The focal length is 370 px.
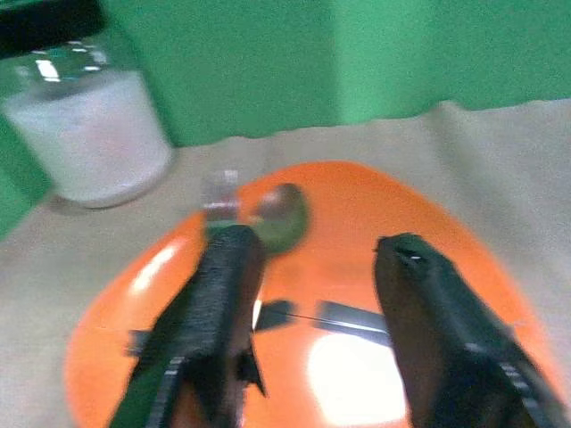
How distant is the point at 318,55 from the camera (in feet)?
1.083

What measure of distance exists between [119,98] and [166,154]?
0.070 meters

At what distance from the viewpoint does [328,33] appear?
318 mm

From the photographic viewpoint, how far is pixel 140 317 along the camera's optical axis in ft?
0.726

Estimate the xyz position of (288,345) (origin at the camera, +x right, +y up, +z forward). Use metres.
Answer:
(0.000, -0.071, 0.195)

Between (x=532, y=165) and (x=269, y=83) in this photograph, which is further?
(x=269, y=83)

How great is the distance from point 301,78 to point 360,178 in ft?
0.425

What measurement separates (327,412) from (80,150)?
26.5 cm

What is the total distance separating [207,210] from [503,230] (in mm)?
204

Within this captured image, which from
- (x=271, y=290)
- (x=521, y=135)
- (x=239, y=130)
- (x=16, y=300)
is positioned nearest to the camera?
(x=271, y=290)

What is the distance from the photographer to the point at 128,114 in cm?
30.9

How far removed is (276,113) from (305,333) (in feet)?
0.786

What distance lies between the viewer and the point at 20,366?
22.0 cm

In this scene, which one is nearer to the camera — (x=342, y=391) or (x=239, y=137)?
(x=342, y=391)

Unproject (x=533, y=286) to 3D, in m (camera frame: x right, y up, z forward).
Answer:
(0.137, -0.041, 0.203)

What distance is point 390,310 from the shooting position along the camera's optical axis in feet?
0.295

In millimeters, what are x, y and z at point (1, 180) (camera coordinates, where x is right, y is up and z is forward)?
(-247, 29, 311)

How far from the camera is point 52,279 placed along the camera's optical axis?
0.275m

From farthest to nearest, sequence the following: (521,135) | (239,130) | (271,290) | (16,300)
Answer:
1. (239,130)
2. (521,135)
3. (16,300)
4. (271,290)

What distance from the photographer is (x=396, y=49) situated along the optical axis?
0.323 metres

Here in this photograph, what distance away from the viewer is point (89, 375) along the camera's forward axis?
19.2 centimetres

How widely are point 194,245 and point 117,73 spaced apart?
16.2 cm

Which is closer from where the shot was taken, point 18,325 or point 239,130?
point 18,325
